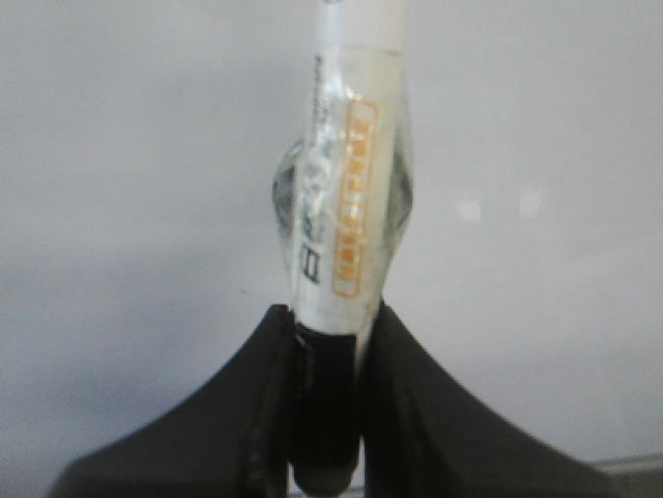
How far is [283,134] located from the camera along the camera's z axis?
187 mm

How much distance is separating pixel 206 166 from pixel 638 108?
16.4cm

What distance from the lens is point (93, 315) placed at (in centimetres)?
23.4

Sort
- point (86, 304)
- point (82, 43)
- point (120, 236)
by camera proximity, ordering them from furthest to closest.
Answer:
point (86, 304) → point (120, 236) → point (82, 43)

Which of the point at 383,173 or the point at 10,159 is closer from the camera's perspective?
the point at 383,173

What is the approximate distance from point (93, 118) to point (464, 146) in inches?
5.34

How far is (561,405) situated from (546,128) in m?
0.190

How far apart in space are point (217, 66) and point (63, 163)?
7.0 cm

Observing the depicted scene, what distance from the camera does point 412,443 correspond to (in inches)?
2.67

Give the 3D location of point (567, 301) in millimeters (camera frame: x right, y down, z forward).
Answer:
(115, 37, 251)

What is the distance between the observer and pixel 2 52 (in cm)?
16.4

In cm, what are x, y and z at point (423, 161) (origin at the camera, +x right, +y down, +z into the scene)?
(3.6, -2.5, 19.9)

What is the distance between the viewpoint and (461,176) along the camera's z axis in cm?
20.4

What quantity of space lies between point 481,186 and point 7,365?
0.779 ft

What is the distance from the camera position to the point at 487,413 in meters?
0.074

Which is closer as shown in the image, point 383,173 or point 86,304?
point 383,173

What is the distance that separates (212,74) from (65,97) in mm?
51

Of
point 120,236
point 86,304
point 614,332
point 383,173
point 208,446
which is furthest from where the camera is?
point 614,332

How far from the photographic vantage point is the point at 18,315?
0.230m

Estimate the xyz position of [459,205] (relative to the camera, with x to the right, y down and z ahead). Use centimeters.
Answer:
(5.3, -0.8, 21.2)

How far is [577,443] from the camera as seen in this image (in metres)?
0.333

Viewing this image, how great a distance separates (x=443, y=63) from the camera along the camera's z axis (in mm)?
176

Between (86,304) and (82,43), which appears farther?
(86,304)
